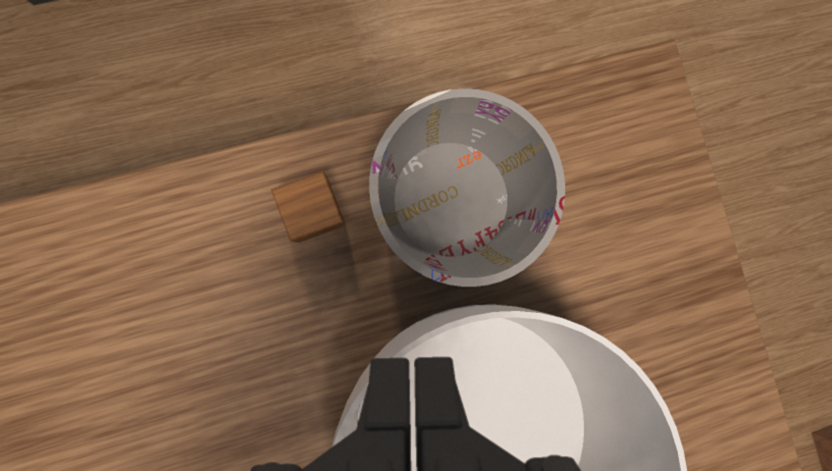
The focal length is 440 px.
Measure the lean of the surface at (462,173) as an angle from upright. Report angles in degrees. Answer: about 90°
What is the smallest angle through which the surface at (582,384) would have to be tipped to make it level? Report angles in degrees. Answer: about 76°
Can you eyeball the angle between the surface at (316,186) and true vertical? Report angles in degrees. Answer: about 90°
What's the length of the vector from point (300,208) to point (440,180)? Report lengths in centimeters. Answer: about 8.8 centimetres
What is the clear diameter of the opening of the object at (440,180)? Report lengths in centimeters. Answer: about 9.4 centimetres
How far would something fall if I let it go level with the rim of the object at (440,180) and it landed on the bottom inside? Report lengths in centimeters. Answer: about 5.1 centimetres
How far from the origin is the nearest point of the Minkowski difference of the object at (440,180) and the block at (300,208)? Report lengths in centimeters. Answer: about 1.9 centimetres
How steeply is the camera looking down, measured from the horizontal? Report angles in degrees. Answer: about 84°
